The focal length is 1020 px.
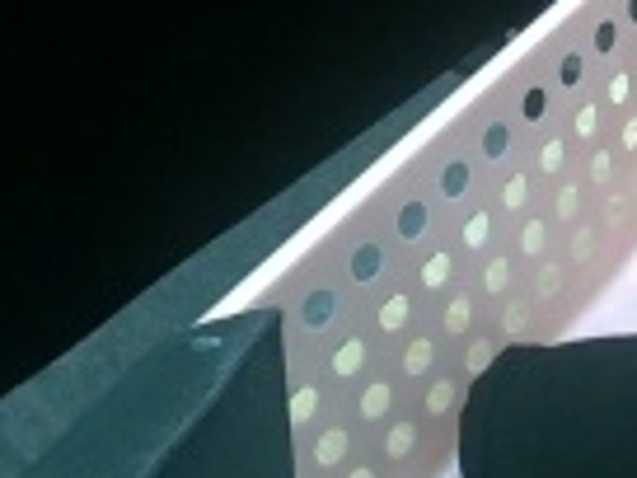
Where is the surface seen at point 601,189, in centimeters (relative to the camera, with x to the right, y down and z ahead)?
(7.6, -1.4, 26.8)

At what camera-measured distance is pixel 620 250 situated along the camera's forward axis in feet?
0.93

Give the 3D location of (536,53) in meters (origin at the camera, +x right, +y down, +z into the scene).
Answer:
(0.052, -0.044, 0.239)

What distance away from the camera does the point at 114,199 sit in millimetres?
912

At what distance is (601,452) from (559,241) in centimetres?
7.9

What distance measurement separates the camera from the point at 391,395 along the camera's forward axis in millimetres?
241

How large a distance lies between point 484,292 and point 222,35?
0.72m

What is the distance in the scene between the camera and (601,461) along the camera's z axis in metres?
0.20

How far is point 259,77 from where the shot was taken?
0.97 meters

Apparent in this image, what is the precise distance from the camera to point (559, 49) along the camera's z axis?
245 mm

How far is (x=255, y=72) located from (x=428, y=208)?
2.459ft

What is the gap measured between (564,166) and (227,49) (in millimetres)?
714

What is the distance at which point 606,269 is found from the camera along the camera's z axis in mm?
281

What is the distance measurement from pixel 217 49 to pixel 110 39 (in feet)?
0.33

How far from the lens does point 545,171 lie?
0.831ft

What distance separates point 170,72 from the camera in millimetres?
915

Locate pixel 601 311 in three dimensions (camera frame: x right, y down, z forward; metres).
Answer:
(0.079, 0.020, 0.277)
